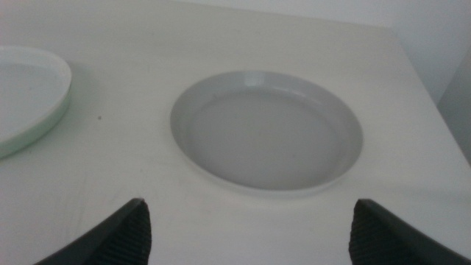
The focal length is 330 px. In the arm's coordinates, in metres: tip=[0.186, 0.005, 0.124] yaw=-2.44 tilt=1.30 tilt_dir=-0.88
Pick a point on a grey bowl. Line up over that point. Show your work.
Grey bowl: pixel (266, 131)
Where the gripper would land: below the image
Gap right in the image ~ 0.028 m
Gap up in the image ~ 0.193 m
Image right, in the arm's axes = (cos(yaw), sin(yaw)) = (cos(-2.44), sin(-2.44)) = (-0.764, -0.645)
Image up, in the arm's axes = (-sin(yaw), cos(yaw)) = (0.645, -0.764)
Move = gap right * image right + gap up * image up = 0.028 * (-0.764, -0.645) + 0.193 * (0.645, -0.764) = (0.103, -0.166) m
New position = tip + move = (0.186, 0.005) + (0.103, -0.166) = (0.289, -0.161) m
Distance to move = sqrt(0.103**2 + (-0.166)**2) = 0.195 m
Already lined up (within 0.02 m)? 0.195 >= 0.02, so no
